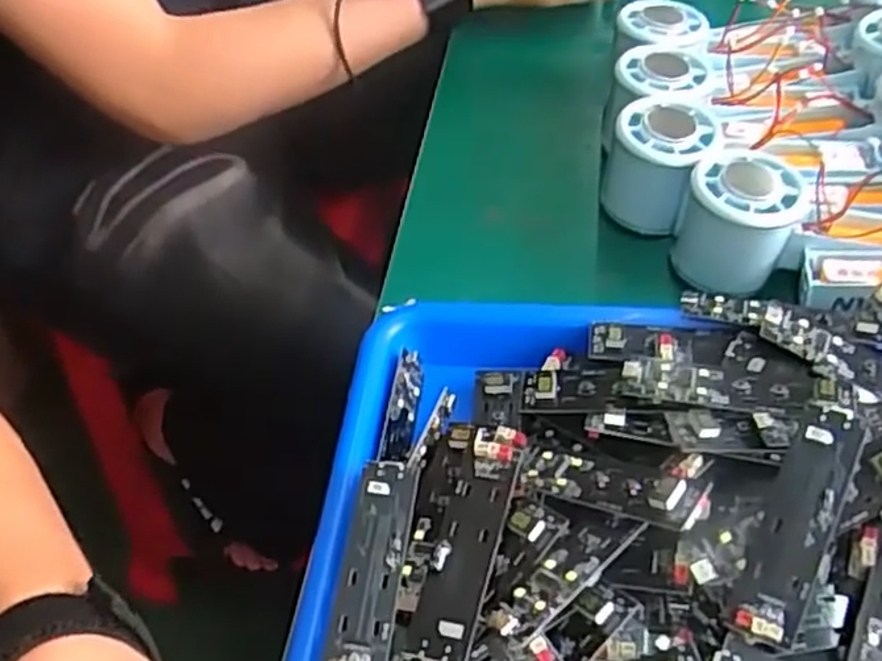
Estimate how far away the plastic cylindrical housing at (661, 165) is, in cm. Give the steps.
Edge pixels: (661, 97), (661, 236)
Physical size ≈ 7.9 cm
Apparent size = 236 − 97 = 139 px
Focal length ≈ 860 px
Depth = focal length × physical size ÷ apparent size = 860 × 7.9 ÷ 139 = 48.9 cm
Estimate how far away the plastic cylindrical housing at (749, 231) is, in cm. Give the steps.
Edge pixels: (760, 151), (722, 294)
Physical size ≈ 7.8 cm
Apparent size = √((760 − 722)² + (294 − 151)²) = 148 px
Depth = focal length × physical size ÷ apparent size = 860 × 7.8 ÷ 148 = 45.3 cm
